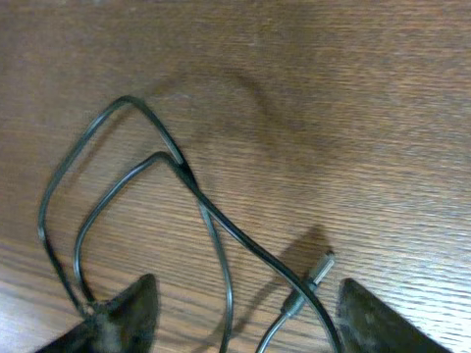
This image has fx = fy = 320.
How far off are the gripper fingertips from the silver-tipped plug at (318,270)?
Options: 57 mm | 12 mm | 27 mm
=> 57 mm
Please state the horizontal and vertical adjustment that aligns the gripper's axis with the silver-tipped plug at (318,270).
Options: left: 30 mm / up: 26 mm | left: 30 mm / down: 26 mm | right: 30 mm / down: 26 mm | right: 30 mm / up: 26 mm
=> right: 30 mm / down: 26 mm
